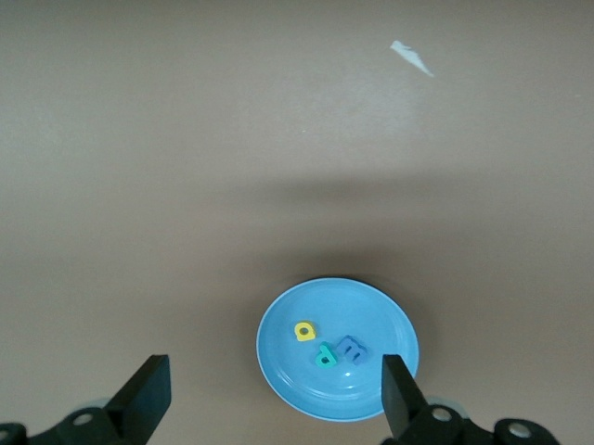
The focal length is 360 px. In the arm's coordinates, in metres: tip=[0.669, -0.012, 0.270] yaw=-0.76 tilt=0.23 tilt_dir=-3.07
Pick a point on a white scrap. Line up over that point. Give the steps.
White scrap: pixel (410, 57)
Where the gripper would land: (327, 219)
Offset right in the picture: about 0.087 m
Offset up in the picture: about 0.175 m
Picture right, in the arm's axes = (cos(yaw), sin(yaw)) = (cos(-0.76), sin(-0.76)) = (0.725, -0.689)
Picture up, in the arm's axes = (-sin(yaw), cos(yaw)) = (0.689, 0.725)
Move = offset right * picture right + offset up * picture up = 0.087 * (0.725, -0.689) + 0.175 * (0.689, 0.725) = (0.184, 0.067) m
Goal = tip + move = (0.669, -0.012) + (0.184, 0.067) = (0.853, 0.055) m
Distance to move = sqrt(0.184^2 + 0.067^2) = 0.196 m
Lined up before the move (within 0.02 m)? 0.196 >= 0.02, so no
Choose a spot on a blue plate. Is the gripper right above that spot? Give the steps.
Blue plate: pixel (371, 311)
Where the gripper would land: (327, 219)
Offset right in the picture: about 0.055 m
Offset up in the picture: about -0.113 m
Picture right, in the arm's axes = (cos(yaw), sin(yaw)) = (cos(-0.76), sin(-0.76)) = (0.725, -0.689)
Picture up, in the arm's axes = (-sin(yaw), cos(yaw)) = (0.689, 0.725)
Move = offset right * picture right + offset up * picture up = 0.055 * (0.725, -0.689) + (-0.113) * (0.689, 0.725) = (-0.038, -0.120) m
Goal = tip + move = (0.669, -0.012) + (-0.038, -0.120) = (0.631, -0.132) m
Distance to move = sqrt((-0.038)^2 + (-0.120)^2) = 0.126 m
Lined up (within 0.02 m)? 0.126 >= 0.02, so no
